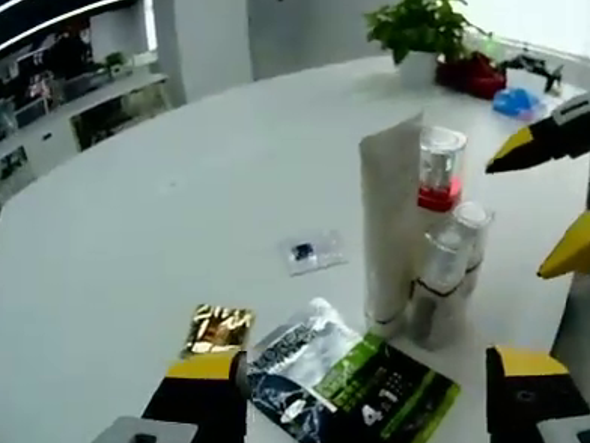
Estimate, in the real 3D scene, the distance from the green-black sachet located at (363, 406) to the tall white tube located at (389, 222). I need it in millimeters. Use a full sentence.
Taking depth into account, the green-black sachet located at (363, 406) and the tall white tube located at (389, 222) are 143 mm apart.
Please identify which of point (387, 270) and the round white table located at (145, 192) is nearest the camera. Use a full sentence.
Of point (387, 270) and the round white table located at (145, 192), the camera is closer to point (387, 270).
Answer this for the image: the tall white tube located at (389, 222) closer to the camera than point (262, 29)? (Y/N)
Y
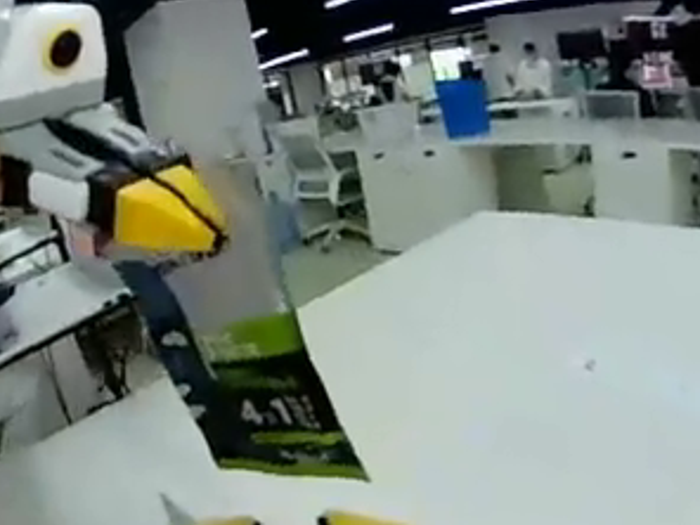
Estimate, in the real 3D scene, the distance from point (445, 443) to point (204, 140). I need it in millimeters. Use a full sentence.
Taking depth into account, point (445, 443) and point (204, 140) are 4332 mm apart.
Please identify which of point (599, 348) and point (20, 391) is nearest the camera. Use a full sentence.
Of point (599, 348) and point (20, 391), the camera is closer to point (599, 348).
Answer this for the image: point (578, 13) closer to the camera than point (445, 443)? (Y/N)
N
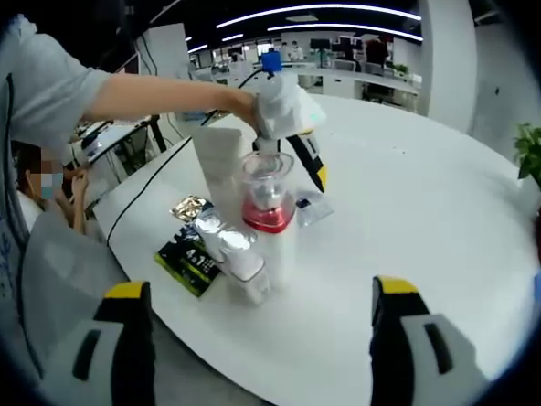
Estimate, in the real 3D scene, the distance from point (185, 239) to the red-collared bottle located at (267, 197). I need it in millimeters. Use a full sentence.
Taking depth into account, point (185, 239) and the red-collared bottle located at (267, 197) are 212 mm apart.
Please identify which of point (185, 239) and the red-collared bottle located at (267, 197) is nearest the camera. Use a full sentence.
Of point (185, 239) and the red-collared bottle located at (267, 197), the camera is closer to the red-collared bottle located at (267, 197).
Answer this for the image: point (342, 47) closer to the camera than point (314, 256)? (Y/N)
N
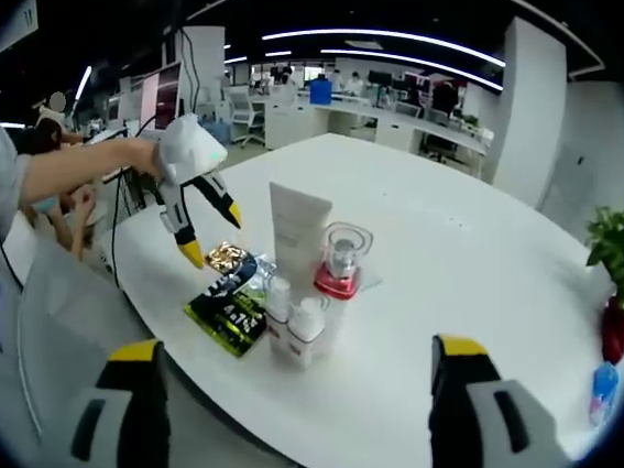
Estimate, in the real 3D scene, the distance from point (489, 222) to the tall tube located at (297, 235). I need it in millimeters. Use a full sentence.
Taking depth into account, point (489, 222) and the tall tube located at (297, 235) are 651 mm apart.
Please identify which of the tall tube located at (297, 235) and point (489, 222) is nearest the camera. Use a full sentence.
Of the tall tube located at (297, 235) and point (489, 222), the camera is closer to the tall tube located at (297, 235).
Answer this for the image: point (164, 251) closer to the camera than point (199, 69)? (Y/N)
Y
